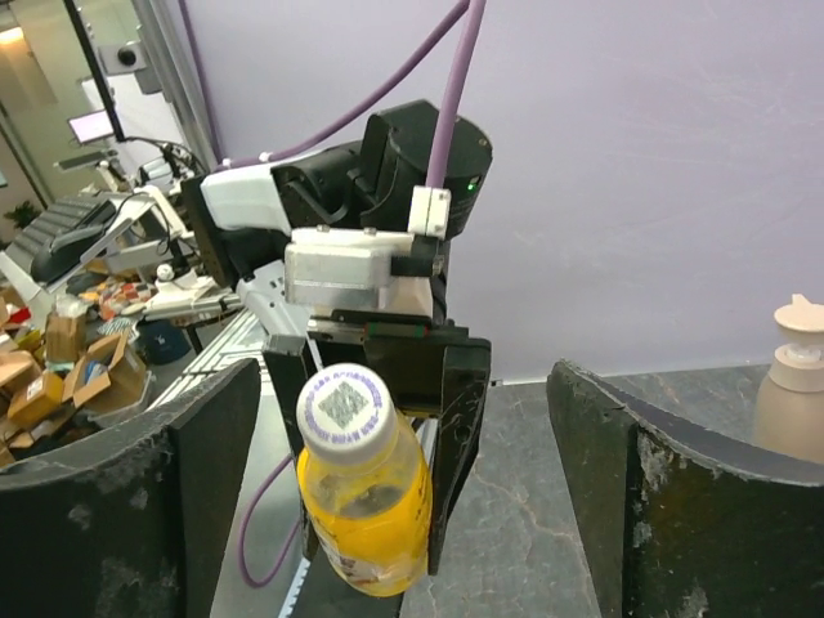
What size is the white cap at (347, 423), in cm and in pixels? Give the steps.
Real size ≈ 3.1 cm
Edges: (329, 367), (361, 463)
Apparent size = √((361 − 329)² + (463 − 367)²) = 101 px
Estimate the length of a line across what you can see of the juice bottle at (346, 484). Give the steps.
Real size ≈ 4.8 cm
Edges: (304, 499), (424, 459)
Apparent size = √((424 − 304)² + (499 − 459)²) = 126 px
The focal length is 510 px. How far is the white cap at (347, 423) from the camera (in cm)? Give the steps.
Distance from the camera = focal length × real size ÷ apparent size = 510 × 3.1 ÷ 101 = 15.7 cm
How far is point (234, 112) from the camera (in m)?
0.745
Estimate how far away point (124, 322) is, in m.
3.108
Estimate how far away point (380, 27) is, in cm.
65.3
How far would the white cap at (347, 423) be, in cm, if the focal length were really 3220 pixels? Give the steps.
Distance from the camera = focal length × real size ÷ apparent size = 3220 × 3.1 ÷ 101 = 98.8 cm
